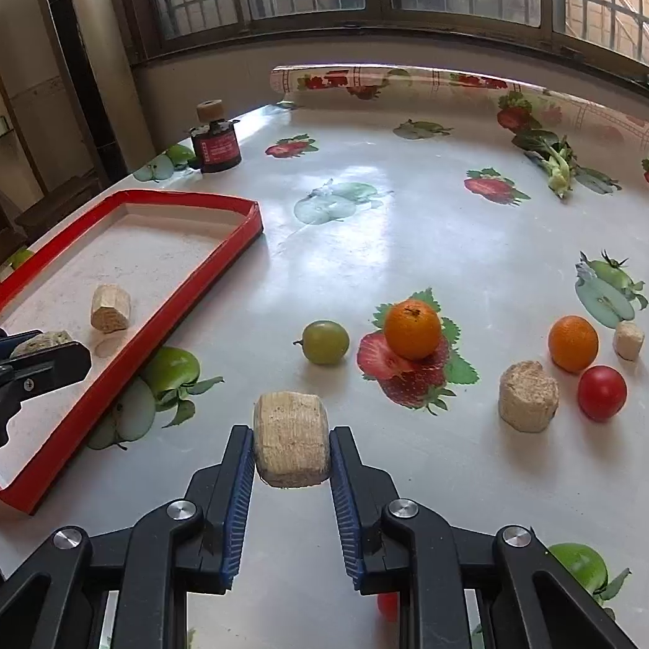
If you guide a person facing the camera toward the tray at (180, 315) by clock directions, with 12 straight ahead, is it closer to 9 o'clock or 3 o'clock?
a) 3 o'clock
b) 9 o'clock
a)
Where, left or right, would the beige chunk be in a top-bottom flipped copy of the picture?
a) left
b) right
b)
Between the red tomato at (602, 393) and the green grape at (325, 341), which would min() with key set to pixel x return, the green grape at (325, 341) or the red tomato at (602, 393)?
a) the red tomato
b) the green grape
b)
To protect a centred gripper from the beige chunk, on which side should a bumper pad go, left or right?
a) left
b) right
b)
Tapping the red tomato at (602, 393) on its left edge sends it which way, away from the centre or toward the centre of the image?
a) away from the centre
b) toward the centre
a)
